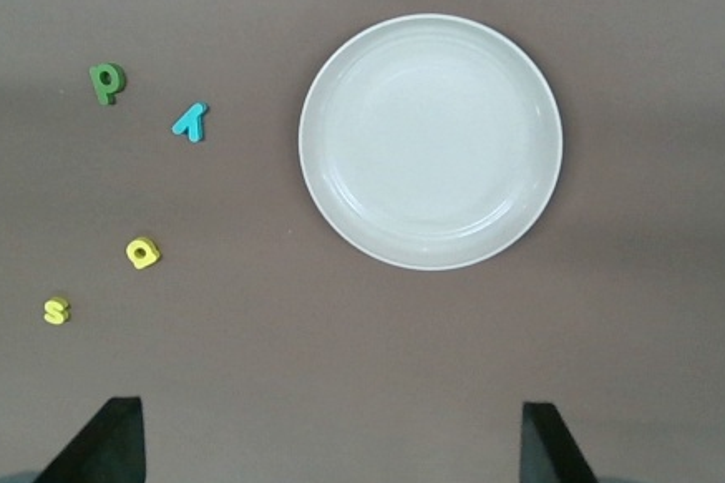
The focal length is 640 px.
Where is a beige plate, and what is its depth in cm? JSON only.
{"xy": [430, 141], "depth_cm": 50.3}
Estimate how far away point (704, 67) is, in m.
0.462
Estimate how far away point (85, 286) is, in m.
0.601
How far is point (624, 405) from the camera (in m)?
0.548
